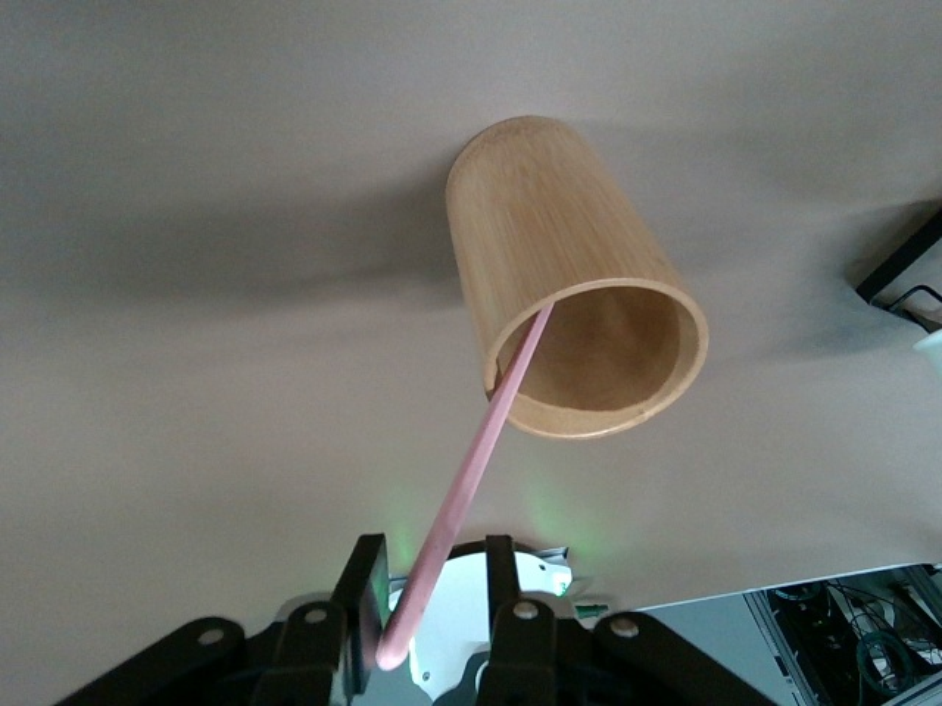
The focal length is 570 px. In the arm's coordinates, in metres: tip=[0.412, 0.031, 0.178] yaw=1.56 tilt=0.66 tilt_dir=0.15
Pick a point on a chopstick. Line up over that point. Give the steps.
Chopstick: at (459, 508)
Spot straight below the gripper: (407, 231)
Offset right in the image ≈ 0.008 m
Offset up in the image ≈ 0.014 m (measured parallel to the ground, though from here the point appears below the landing spot)
Image right, in the arm's axes = (cos(yaw), sin(yaw)) = (cos(1.56), sin(1.56)) = (0.011, 1.000)
Image up, in the arm's axes = (-sin(yaw), cos(yaw)) = (-1.000, 0.011)
Move = offset right × image right + offset up × image up = 0.008 × (0.011, 1.000) + 0.014 × (-1.000, 0.011) = (-0.014, 0.008) m
Goal = tip + move = (0.412, 0.031) + (-0.014, 0.008) = (0.398, 0.039) m
Distance to move = √((-0.014)² + 0.008²) = 0.016 m
Lined up before moving (within 0.02 m)? 0.016 < 0.02, so yes
